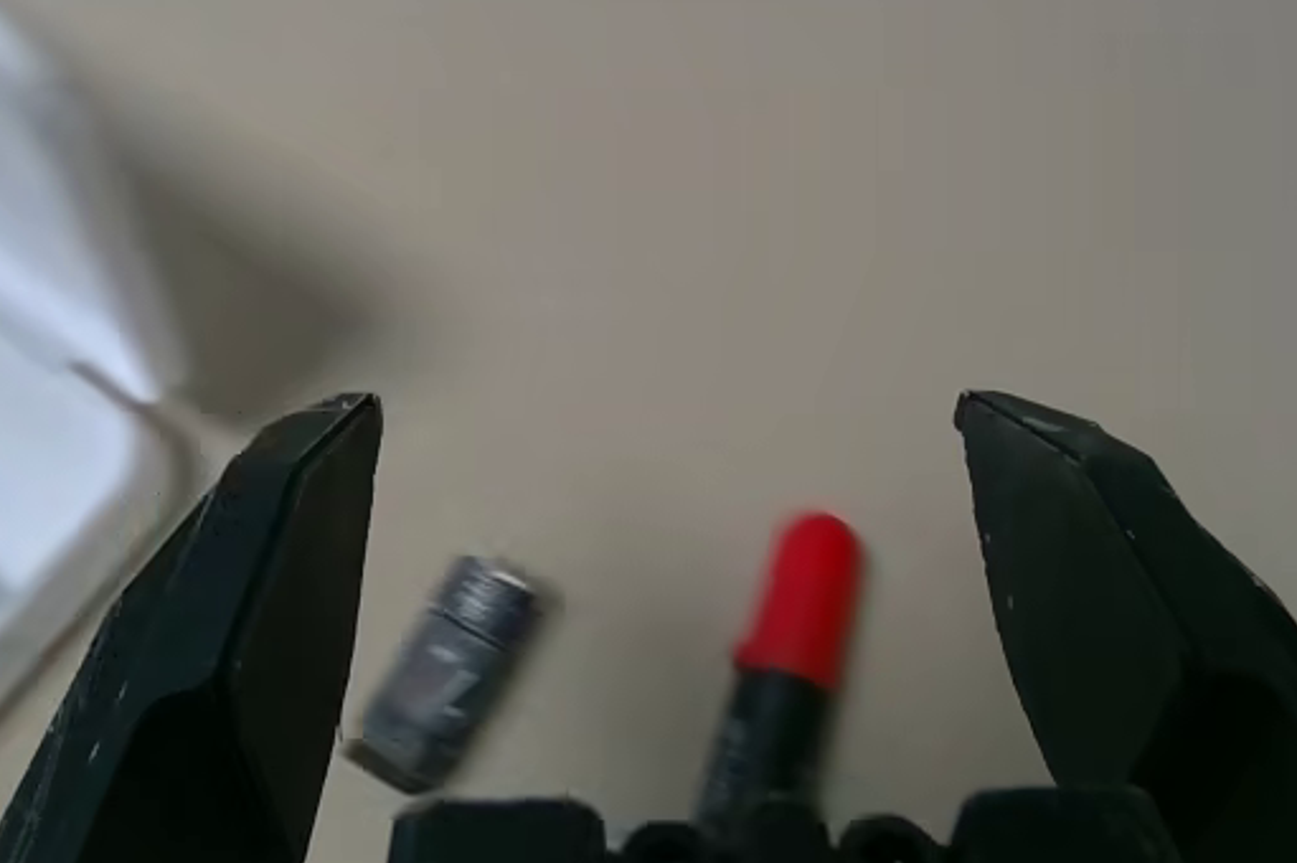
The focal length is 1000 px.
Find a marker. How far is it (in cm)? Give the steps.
Position in the image: (790, 658)
Opposite edges: (734, 664), (835, 689)
Size in the image = √((835 - 734)² + (689 - 664)²) = 104 px
Real size ≈ 1.9 cm
Depth = focal length · real size / size in the image = 1000 · 1.9 / 104 = 18.3 cm
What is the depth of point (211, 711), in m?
0.07
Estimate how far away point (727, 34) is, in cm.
26.8
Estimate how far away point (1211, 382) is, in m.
0.21
